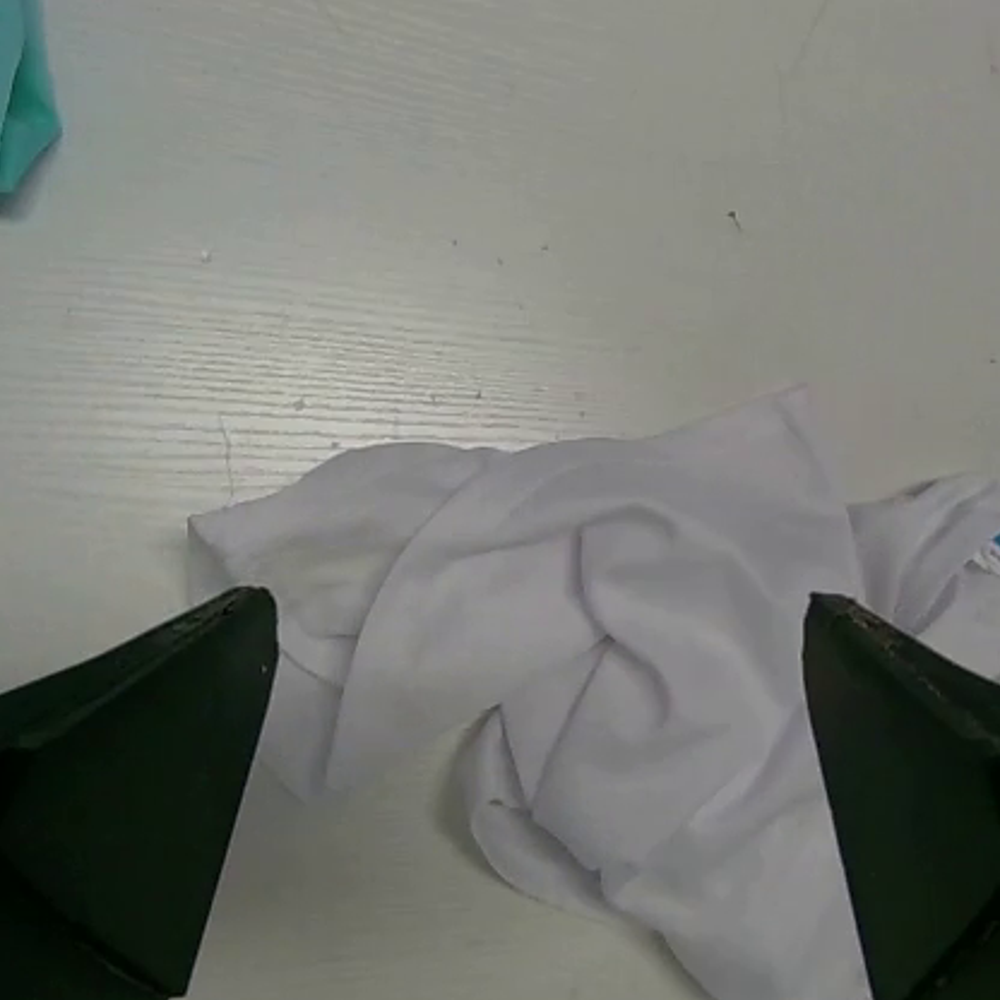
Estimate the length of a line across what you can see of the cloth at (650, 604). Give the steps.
True size ≈ 22.1 cm
Endpoints: (505, 875), (760, 401)
Size in the image = √((760 - 505)² + (875 - 401)²) = 538 px
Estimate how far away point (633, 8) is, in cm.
39.8
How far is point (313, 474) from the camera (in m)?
0.340
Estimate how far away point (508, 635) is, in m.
0.345
